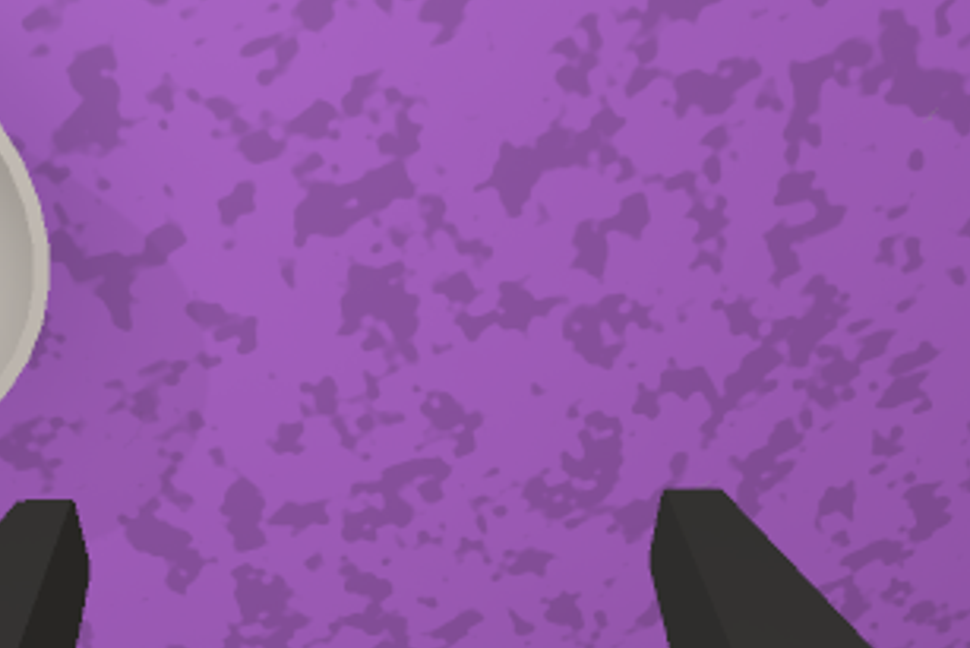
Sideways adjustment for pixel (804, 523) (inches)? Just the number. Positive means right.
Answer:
+4.6
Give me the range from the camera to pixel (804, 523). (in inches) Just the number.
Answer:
10.8
